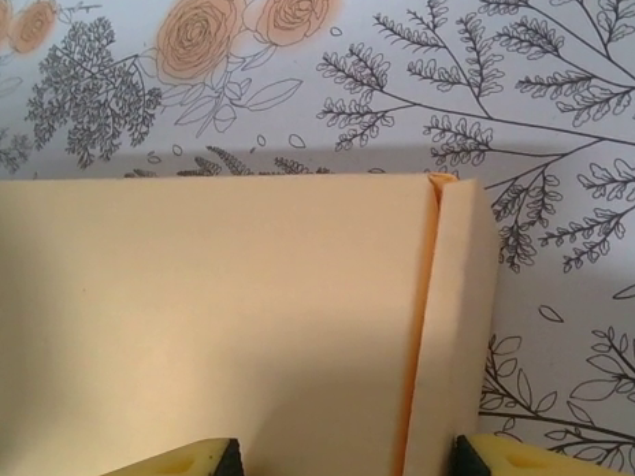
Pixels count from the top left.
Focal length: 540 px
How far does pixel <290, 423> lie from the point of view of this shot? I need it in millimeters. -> About 97 millimetres.
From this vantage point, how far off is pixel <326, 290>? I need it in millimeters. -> About 101 millimetres.
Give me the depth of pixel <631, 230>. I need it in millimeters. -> About 112 millimetres.
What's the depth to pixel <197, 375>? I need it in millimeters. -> About 108 millimetres.
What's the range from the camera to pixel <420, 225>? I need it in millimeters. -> About 96 millimetres.
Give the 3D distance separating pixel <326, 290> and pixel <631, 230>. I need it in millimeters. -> About 68 millimetres.
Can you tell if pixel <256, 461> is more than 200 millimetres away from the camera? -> No.
